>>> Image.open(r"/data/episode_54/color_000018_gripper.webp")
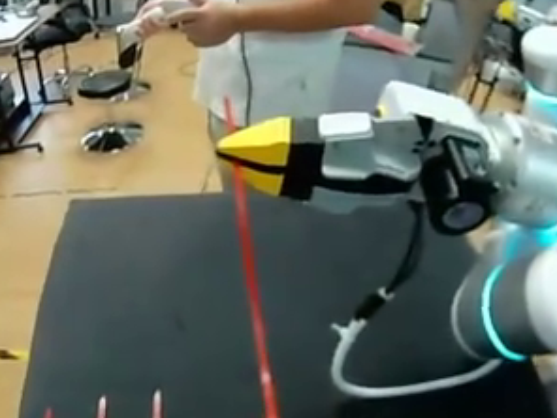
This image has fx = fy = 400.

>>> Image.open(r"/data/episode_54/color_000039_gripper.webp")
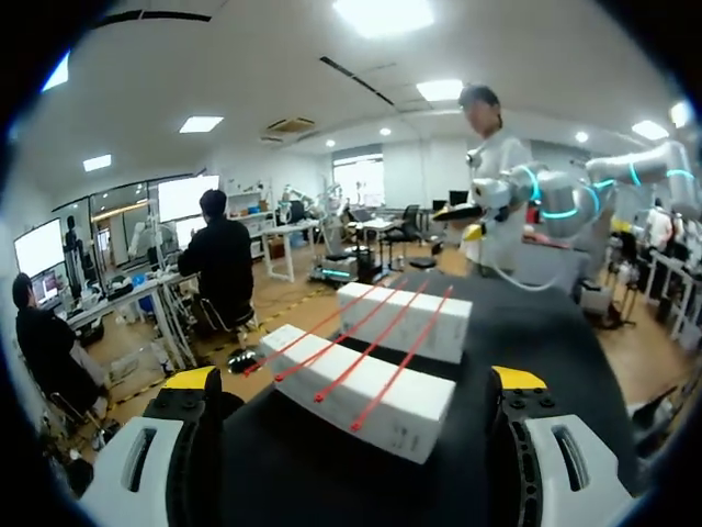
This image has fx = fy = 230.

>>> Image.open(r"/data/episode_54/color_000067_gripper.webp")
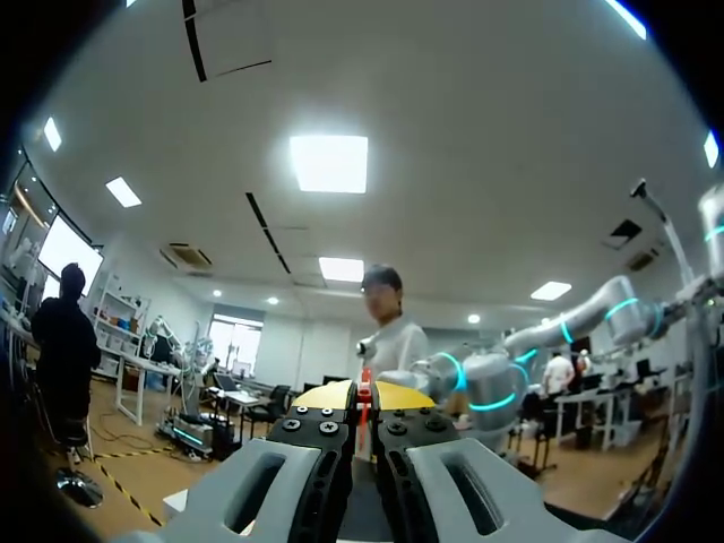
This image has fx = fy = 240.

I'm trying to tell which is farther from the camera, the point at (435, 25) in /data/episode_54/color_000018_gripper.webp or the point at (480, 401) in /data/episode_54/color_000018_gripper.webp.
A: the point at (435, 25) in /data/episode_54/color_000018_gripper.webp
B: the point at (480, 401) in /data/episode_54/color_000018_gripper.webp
A

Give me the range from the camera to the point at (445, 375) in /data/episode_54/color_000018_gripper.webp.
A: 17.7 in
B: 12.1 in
A

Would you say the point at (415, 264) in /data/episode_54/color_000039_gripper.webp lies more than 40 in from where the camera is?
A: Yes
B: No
A

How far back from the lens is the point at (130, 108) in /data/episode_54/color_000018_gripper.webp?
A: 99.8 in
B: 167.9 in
A

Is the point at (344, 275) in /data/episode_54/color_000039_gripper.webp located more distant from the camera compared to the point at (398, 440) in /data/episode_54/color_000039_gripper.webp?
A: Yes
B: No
A

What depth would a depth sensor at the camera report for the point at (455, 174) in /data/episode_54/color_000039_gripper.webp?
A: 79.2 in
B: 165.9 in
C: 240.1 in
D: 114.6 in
B

